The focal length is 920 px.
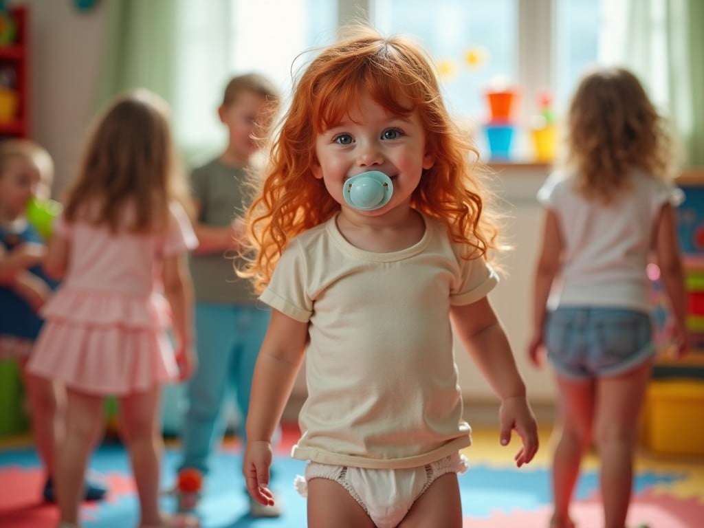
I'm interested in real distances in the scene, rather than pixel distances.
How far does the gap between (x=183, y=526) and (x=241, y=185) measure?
2.71 ft

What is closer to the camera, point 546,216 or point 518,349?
point 546,216

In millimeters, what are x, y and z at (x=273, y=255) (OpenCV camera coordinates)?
(-115, -13, 1354)

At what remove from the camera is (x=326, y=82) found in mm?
1237

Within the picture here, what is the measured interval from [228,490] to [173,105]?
1518 millimetres

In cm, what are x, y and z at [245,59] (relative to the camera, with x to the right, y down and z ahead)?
(-40, -76, 344)

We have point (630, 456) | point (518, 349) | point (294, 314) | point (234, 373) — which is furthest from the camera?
point (518, 349)

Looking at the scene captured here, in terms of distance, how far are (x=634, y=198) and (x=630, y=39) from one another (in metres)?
1.43

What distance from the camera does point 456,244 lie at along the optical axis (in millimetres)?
1304

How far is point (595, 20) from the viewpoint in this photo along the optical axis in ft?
11.4

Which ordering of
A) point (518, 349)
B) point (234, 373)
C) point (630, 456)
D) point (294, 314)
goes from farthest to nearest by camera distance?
point (518, 349), point (234, 373), point (630, 456), point (294, 314)

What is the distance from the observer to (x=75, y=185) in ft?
6.83

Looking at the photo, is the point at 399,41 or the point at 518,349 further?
the point at 518,349

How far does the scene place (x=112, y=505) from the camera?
2.38 meters

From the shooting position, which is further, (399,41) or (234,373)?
(234,373)

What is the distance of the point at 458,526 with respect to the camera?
1222mm

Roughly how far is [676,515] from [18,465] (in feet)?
6.27

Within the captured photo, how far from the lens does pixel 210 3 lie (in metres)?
3.37

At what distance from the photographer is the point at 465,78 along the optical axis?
140 inches

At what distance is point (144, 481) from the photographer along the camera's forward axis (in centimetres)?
205

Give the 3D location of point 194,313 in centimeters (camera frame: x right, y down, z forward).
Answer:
(-40, 13, 234)

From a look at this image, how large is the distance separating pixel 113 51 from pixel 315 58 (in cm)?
234

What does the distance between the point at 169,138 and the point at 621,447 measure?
120cm
